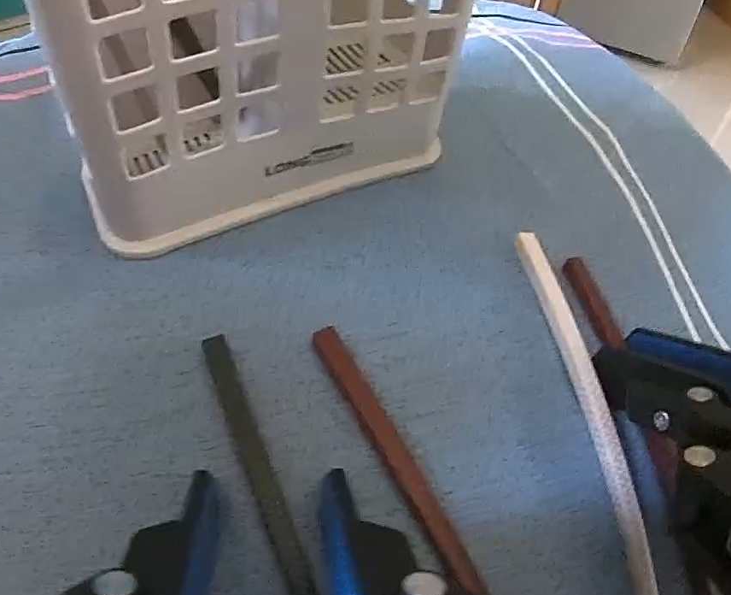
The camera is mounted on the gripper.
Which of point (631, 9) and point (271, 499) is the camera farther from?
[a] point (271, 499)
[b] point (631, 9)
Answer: [b] point (631, 9)
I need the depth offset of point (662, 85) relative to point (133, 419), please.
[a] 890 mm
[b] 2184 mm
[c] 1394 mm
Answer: [c] 1394 mm
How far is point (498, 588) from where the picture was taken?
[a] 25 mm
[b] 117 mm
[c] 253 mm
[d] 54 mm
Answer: [b] 117 mm
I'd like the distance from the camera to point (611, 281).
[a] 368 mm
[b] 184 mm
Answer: [b] 184 mm
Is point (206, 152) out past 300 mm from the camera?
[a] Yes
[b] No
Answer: [b] No
